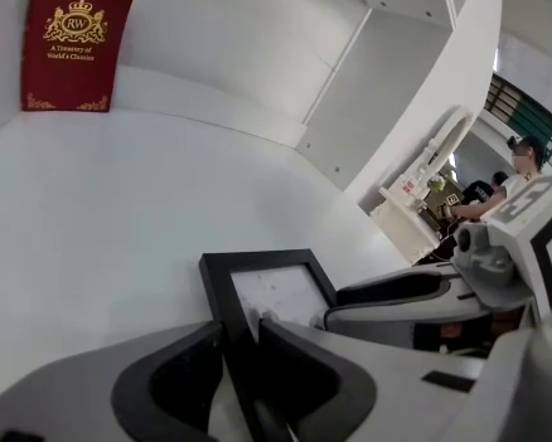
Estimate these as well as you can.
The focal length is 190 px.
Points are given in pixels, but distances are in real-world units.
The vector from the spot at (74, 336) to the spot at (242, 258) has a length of one hundred eighteen millimetres.
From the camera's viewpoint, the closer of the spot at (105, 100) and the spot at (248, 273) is the spot at (248, 273).
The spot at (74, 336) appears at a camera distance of fifty-three millimetres.
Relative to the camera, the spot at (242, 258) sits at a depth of one hundred forty millimetres.
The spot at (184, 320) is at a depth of ninety-five millimetres.
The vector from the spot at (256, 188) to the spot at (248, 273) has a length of one hundred fifty-two millimetres.
